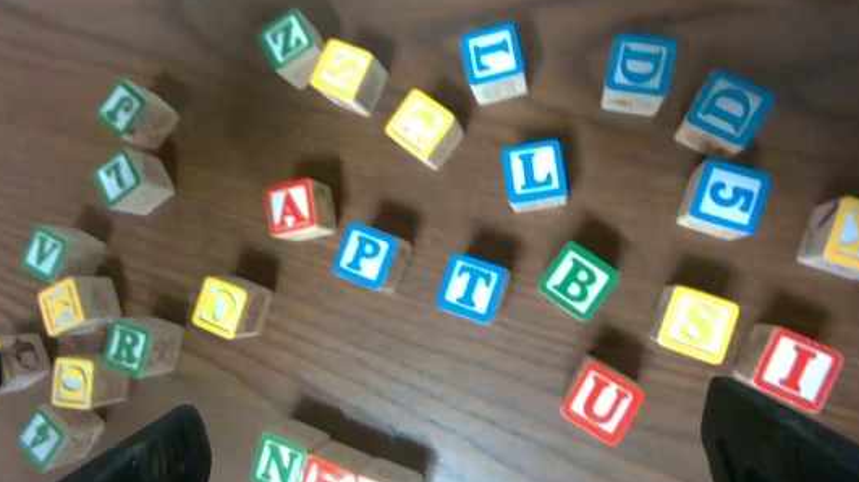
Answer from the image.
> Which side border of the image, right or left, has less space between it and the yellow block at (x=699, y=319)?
right
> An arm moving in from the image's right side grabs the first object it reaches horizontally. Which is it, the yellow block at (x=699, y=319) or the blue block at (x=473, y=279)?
the yellow block
